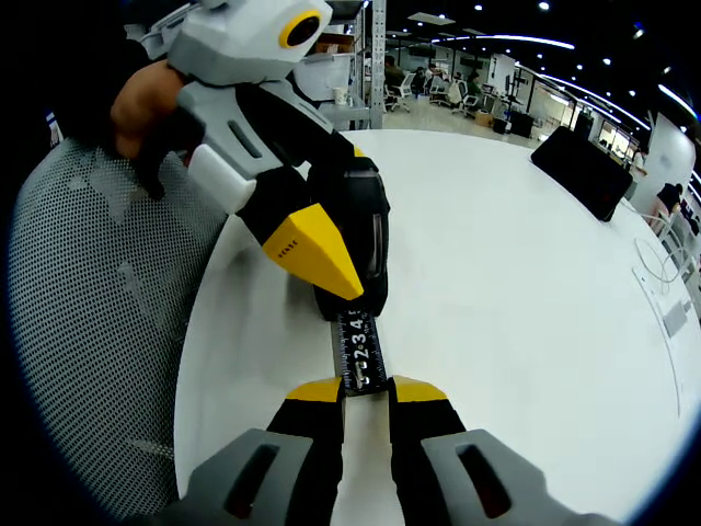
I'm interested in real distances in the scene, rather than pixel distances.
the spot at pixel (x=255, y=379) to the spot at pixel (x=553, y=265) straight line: 28.0 cm
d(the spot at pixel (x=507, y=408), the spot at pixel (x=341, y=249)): 13.9 cm
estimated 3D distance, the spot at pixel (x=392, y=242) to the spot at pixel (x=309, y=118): 12.1 cm
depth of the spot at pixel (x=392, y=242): 19.9 cm
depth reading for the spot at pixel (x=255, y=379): 12.3 cm
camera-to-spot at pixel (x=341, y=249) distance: 10.4 cm
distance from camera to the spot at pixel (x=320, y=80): 83.6 cm
